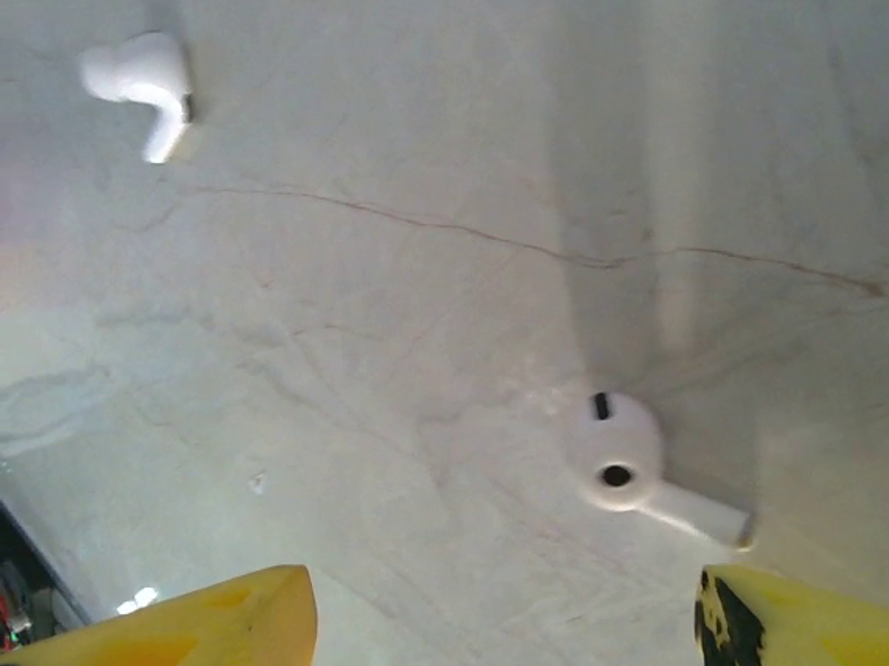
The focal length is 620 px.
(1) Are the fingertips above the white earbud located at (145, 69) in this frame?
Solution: No.
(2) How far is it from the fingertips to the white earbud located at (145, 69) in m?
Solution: Around 0.14 m.
